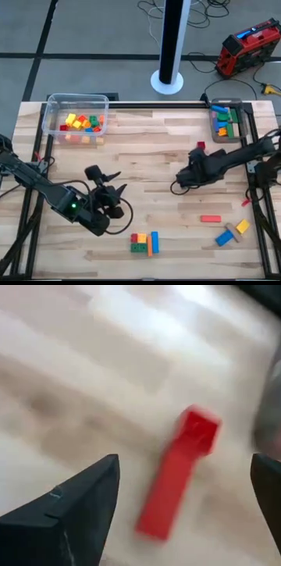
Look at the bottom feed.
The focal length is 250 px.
**Question:** At what distance from the camera does the spot at (89, 378) appear? Use millimetres. Answer in JSON.
**Answer:** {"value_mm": 224}

**Question:** How far does the red bar seen at (176, 472) lie from the point of view of this shot? Use millimetres. Answer in JSON.
**Answer:** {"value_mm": 202}

**Question:** What is the distance between the camera and the spot at (217, 382)? Use millimetres. Answer in JSON.
**Answer:** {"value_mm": 252}

**Question:** Which is nearer to us in this shot, the spot at (207, 400) or the spot at (162, 536)? Answer in JSON.
**Answer:** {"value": "spot at (162, 536)"}

**Question:** Does the camera see the spot at (225, 352) from a shorter distance than the spot at (121, 550)? Answer in JSON.
**Answer:** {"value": false}

**Question:** Give the depth of the spot at (172, 445) relative to the camera. Use millimetres. Answer in JSON.
**Answer:** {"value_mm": 209}

